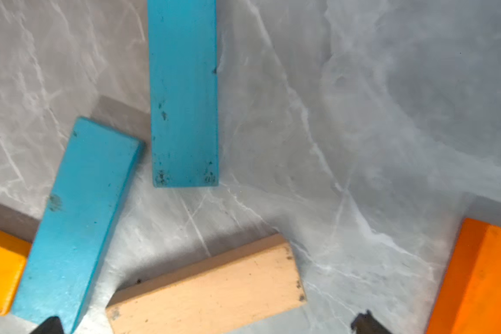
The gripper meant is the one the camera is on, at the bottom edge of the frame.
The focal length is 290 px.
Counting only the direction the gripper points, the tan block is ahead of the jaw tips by 3 centimetres.
